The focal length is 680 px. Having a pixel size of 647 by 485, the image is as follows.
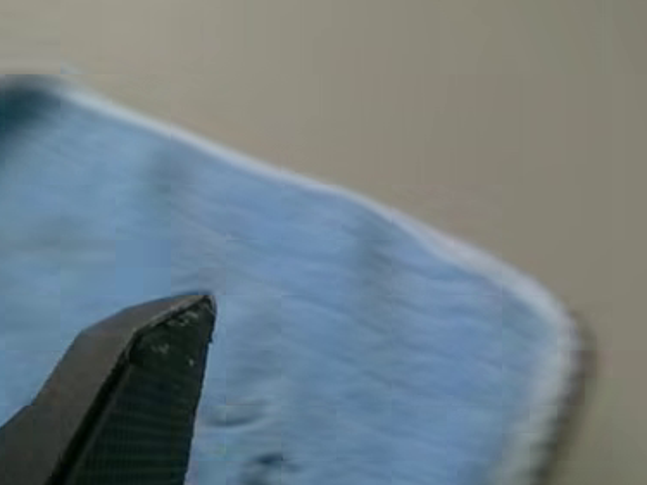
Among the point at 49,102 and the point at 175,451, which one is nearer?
the point at 175,451

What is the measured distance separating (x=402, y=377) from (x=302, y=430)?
2.7cm

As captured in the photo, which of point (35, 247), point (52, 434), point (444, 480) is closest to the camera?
point (52, 434)

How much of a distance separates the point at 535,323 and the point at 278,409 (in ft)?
0.22

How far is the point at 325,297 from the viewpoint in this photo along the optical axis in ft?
0.57

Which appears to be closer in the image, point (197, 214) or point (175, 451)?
point (175, 451)

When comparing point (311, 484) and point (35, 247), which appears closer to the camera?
point (311, 484)

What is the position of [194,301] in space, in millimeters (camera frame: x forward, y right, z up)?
(97, -18, -8)

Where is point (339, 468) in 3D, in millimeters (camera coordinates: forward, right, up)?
(151, 4, -51)

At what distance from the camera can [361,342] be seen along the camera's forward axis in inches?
6.51

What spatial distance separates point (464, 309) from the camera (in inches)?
6.67

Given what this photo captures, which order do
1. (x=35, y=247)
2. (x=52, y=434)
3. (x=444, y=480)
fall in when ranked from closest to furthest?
(x=52, y=434) < (x=444, y=480) < (x=35, y=247)

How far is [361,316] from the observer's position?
16.9 cm

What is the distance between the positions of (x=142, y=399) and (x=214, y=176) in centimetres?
13.7

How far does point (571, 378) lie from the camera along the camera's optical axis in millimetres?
160

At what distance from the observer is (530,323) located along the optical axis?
0.544 feet

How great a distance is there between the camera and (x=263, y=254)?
18.7cm

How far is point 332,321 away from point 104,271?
0.07 metres

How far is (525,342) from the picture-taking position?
0.16 metres

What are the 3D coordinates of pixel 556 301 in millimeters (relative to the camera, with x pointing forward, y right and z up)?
(171, 60, -15)

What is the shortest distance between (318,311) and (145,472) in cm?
9.8

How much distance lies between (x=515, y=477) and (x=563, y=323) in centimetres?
4.1

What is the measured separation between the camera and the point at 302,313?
0.568 feet
